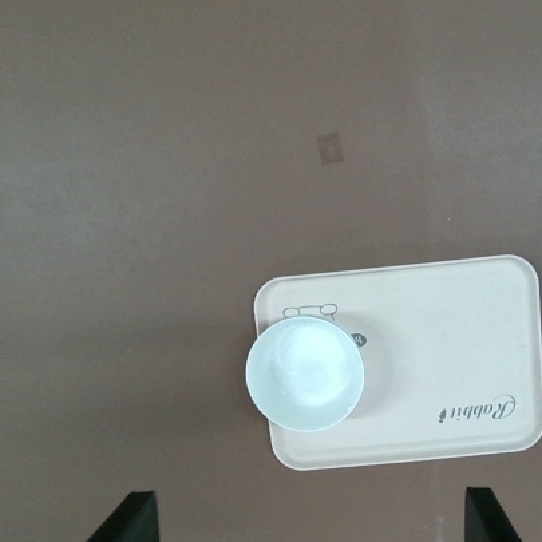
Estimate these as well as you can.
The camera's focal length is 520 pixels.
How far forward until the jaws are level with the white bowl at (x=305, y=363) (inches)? Approximately 15.5 inches
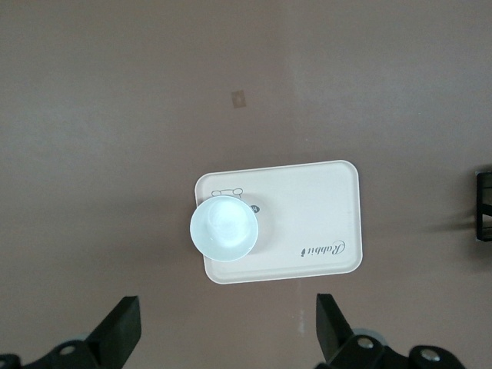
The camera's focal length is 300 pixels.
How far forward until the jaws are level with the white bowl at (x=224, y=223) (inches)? Approximately 15.5 inches
